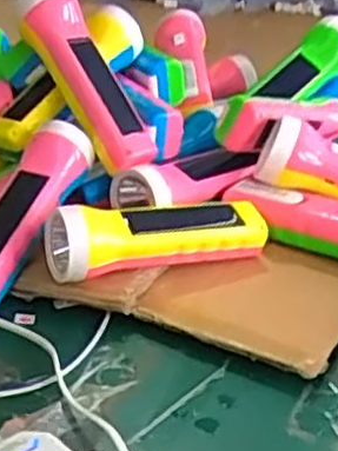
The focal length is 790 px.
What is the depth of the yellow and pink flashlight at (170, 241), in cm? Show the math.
Edge pixels: (44, 248), (267, 226)
Actual size: about 16.5 cm
Size in pixels = sqrt((267 - 44)^2 + (248 - 226)^2) = 224 px
Depth = focal length * actual size / size in pixels = 790 * 16.5 / 224 = 58.2 cm
